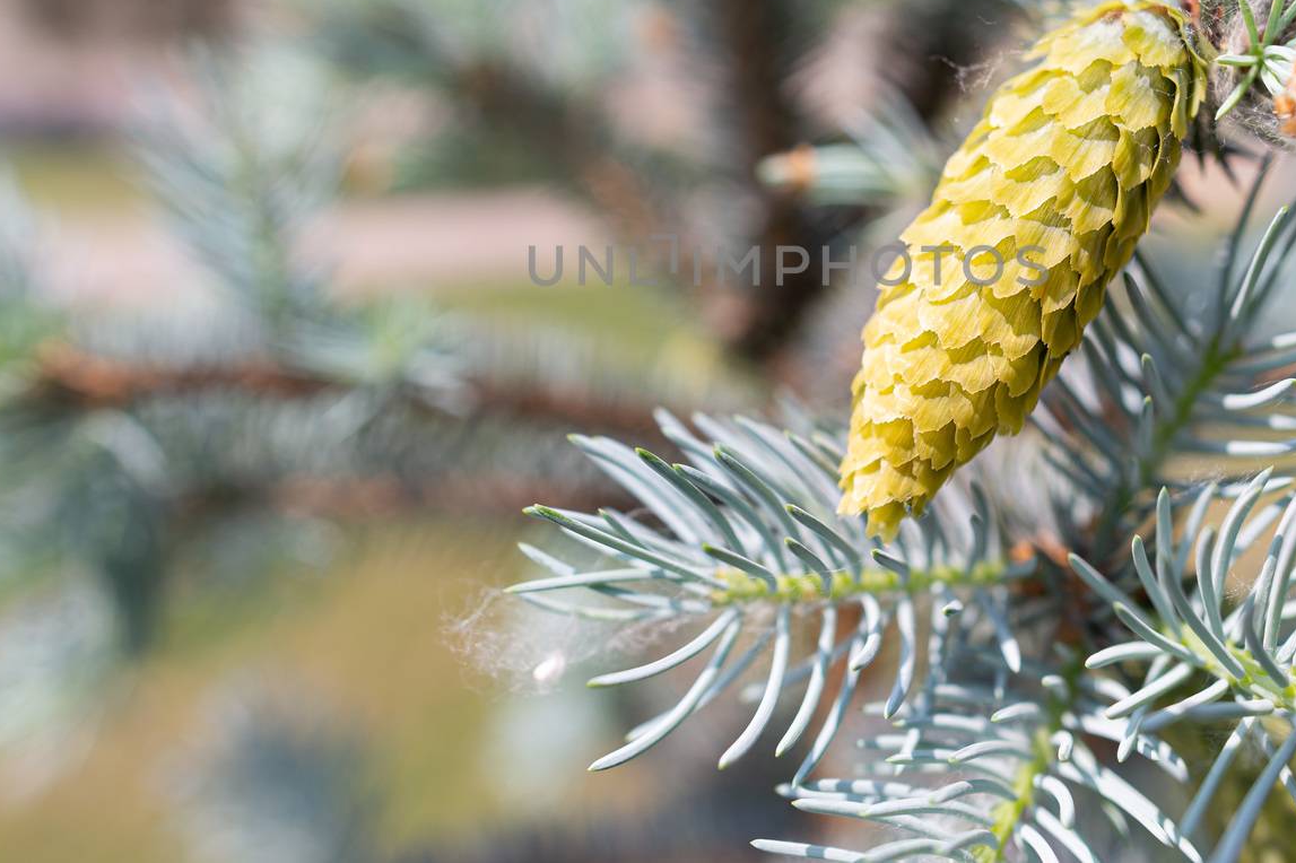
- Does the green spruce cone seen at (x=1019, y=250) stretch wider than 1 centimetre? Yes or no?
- Yes
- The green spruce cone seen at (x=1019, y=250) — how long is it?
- 6.6 centimetres
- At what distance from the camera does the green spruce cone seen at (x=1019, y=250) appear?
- 14.4 centimetres
